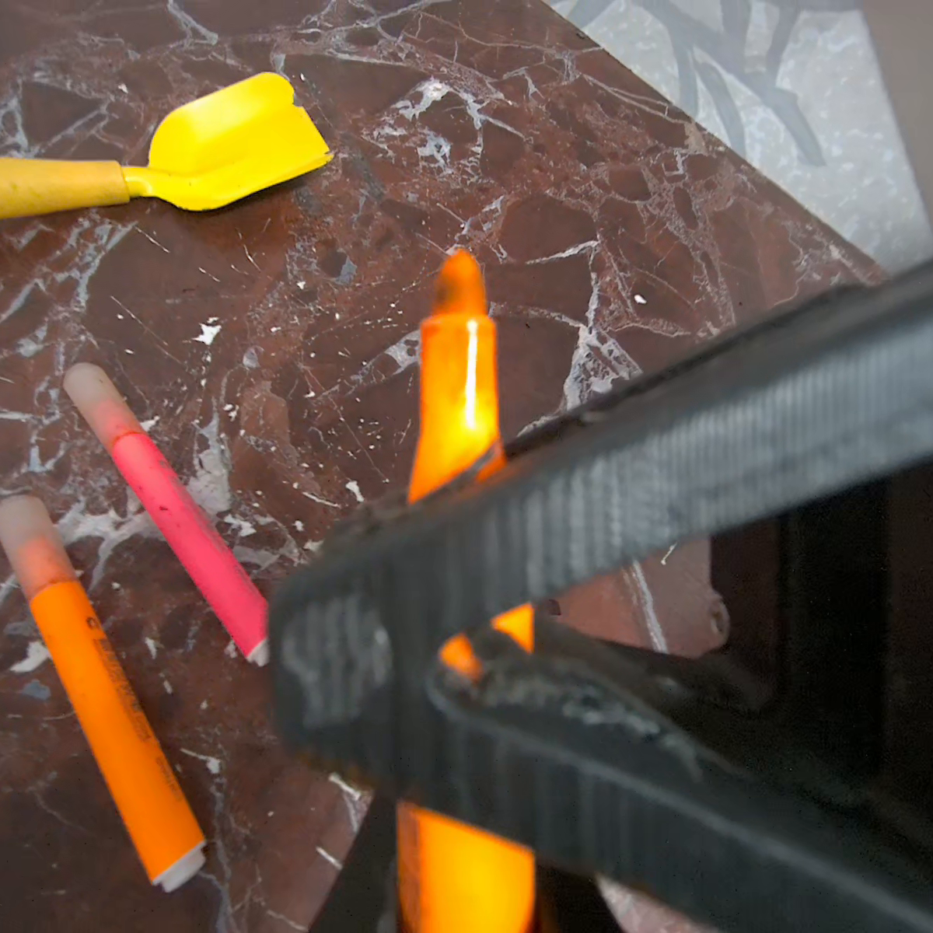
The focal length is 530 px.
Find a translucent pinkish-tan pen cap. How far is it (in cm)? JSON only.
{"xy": [93, 393], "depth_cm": 20.8}
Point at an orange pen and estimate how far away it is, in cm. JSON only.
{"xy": [166, 833], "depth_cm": 15.9}
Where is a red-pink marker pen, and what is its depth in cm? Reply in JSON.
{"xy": [202, 552], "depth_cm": 19.3}
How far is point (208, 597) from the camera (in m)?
0.191
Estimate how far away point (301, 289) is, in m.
0.268
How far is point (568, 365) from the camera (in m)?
0.289
